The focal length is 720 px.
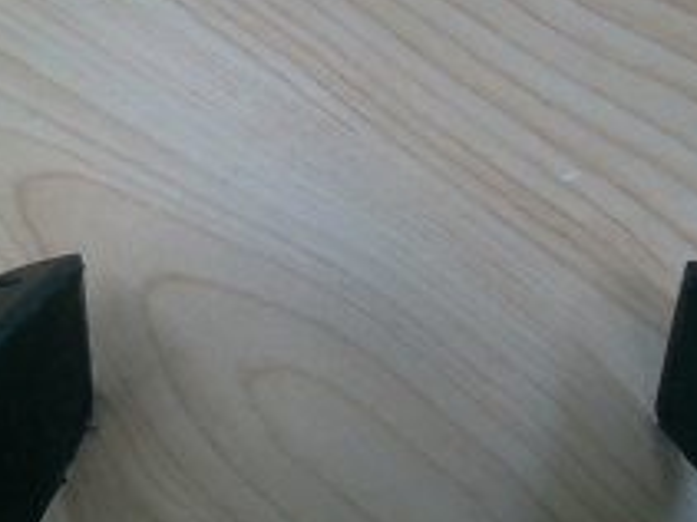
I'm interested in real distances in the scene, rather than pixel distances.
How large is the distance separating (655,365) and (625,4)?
3.03 inches

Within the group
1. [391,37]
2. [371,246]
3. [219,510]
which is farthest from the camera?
[391,37]

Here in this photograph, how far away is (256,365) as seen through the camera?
0.104 meters

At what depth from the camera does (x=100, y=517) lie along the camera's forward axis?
0.304ft

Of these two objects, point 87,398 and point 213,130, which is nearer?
point 87,398

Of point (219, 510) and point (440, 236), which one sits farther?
point (440, 236)

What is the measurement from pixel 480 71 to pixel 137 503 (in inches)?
3.76

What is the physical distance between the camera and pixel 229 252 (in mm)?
113

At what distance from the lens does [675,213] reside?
124mm

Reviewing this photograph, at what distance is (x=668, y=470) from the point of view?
102 mm

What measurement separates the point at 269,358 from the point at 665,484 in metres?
0.058

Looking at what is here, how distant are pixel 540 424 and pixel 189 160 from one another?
0.070m

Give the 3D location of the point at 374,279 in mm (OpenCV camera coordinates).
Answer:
(4, 3, 113)

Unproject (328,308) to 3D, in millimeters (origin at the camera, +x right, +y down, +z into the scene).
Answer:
(-3, 7, 110)

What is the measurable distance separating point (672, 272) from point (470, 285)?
0.108 ft

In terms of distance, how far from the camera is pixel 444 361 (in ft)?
0.352

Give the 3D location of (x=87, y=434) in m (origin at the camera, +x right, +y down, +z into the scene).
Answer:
(-0.037, 0.024, 0.098)

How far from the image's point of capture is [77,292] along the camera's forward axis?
8.5 cm

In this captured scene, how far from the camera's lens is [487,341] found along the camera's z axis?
0.109 m

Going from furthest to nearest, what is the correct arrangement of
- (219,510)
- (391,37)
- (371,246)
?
(391,37) → (371,246) → (219,510)

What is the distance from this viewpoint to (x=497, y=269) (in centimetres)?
11.6

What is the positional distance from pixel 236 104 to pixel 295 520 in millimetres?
72

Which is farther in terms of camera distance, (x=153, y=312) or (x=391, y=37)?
(x=391, y=37)
